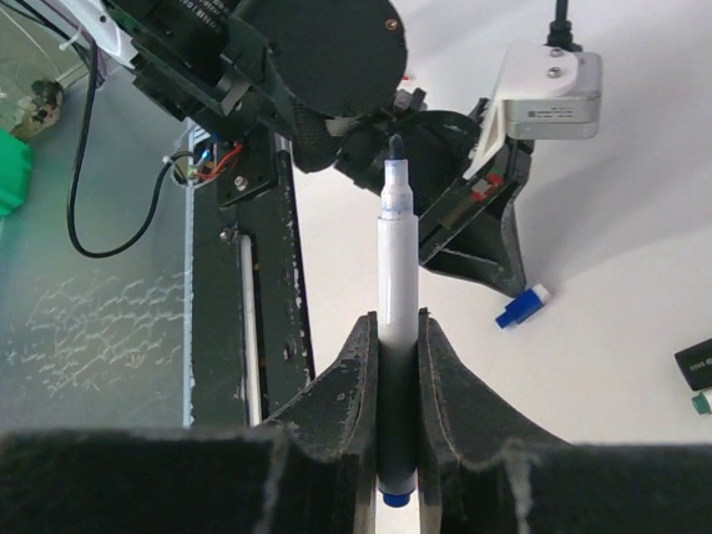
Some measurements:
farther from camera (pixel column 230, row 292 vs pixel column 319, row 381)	Pixel column 230, row 292
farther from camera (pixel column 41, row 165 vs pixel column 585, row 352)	Pixel column 41, row 165
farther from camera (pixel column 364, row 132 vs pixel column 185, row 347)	Pixel column 185, row 347
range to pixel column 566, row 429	12.7 inches
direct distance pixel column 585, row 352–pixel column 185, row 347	13.9 inches
